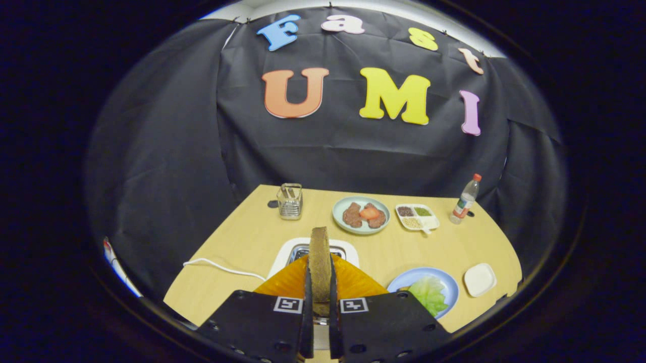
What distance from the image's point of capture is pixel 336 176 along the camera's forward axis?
819 millimetres

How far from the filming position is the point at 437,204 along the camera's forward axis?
24.82 inches

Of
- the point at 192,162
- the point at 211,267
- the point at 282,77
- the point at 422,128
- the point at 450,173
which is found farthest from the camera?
the point at 450,173

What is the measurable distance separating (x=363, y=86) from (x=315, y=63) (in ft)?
0.900

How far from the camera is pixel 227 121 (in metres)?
0.655

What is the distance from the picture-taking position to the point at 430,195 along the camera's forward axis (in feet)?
2.692

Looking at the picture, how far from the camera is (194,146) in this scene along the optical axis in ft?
1.685

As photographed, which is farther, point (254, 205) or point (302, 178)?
point (302, 178)

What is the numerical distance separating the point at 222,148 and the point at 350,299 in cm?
89.6

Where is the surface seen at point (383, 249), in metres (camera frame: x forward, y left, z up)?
(0.417, -0.161, -0.214)

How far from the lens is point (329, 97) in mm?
656

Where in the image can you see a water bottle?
(465, 199)

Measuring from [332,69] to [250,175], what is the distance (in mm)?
757

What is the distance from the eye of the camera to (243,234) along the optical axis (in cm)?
44.5

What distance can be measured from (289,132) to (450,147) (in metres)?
0.866

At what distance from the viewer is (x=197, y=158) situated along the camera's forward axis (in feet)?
1.780

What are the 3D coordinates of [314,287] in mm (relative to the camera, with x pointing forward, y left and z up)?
(84, 8, -76)

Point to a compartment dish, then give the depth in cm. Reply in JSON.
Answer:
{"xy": [417, 217], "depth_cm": 52.9}

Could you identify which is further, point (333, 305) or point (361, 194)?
point (361, 194)
